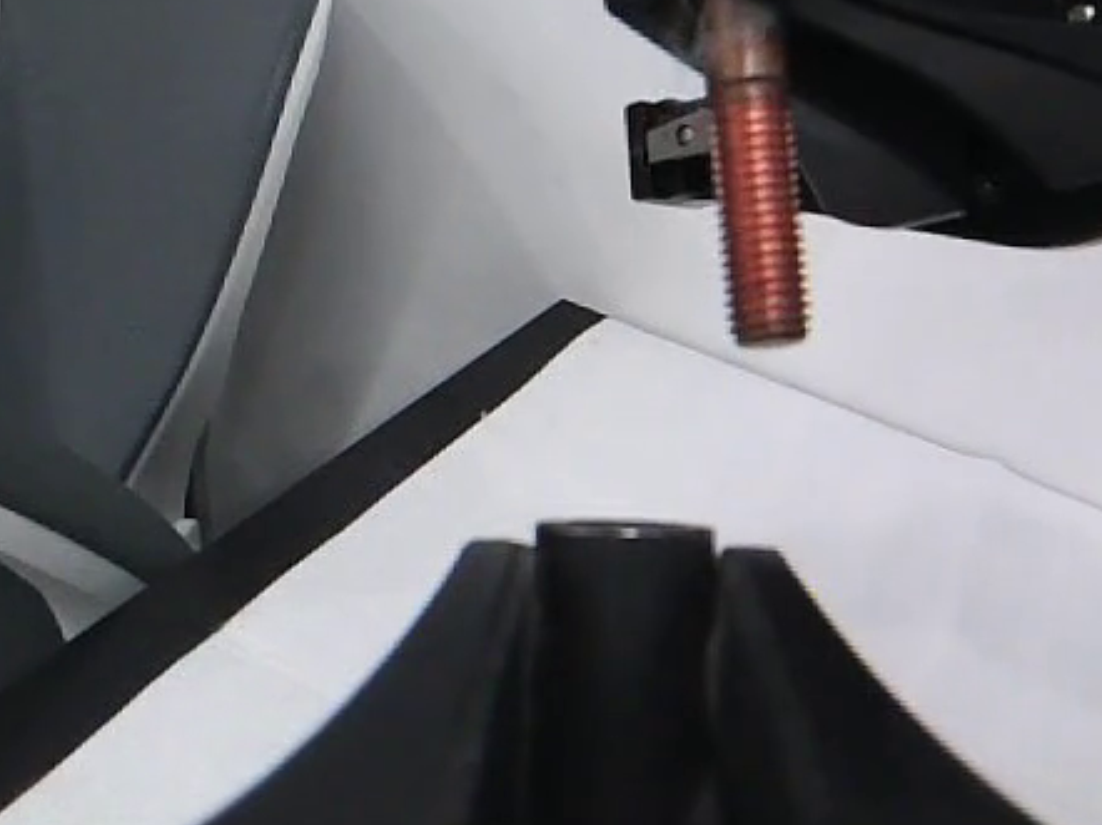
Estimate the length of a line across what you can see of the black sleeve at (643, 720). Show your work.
Actual size ≈ 1.5 cm
Endpoints: (533, 716), (708, 723)
Size in the image = √((708 − 533)² + (723 − 716)²) = 175 px
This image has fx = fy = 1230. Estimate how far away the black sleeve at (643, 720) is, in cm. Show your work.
Distance = focal length × actual size ÷ size in the image = 1230 × 1.5 ÷ 175 = 10.5 cm
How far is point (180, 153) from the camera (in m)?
0.690
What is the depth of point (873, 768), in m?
0.079
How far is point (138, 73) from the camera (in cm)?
74.6
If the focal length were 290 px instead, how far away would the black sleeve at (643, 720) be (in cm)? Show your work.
Distance = focal length × actual size ÷ size in the image = 290 × 1.5 ÷ 175 = 2.5 cm
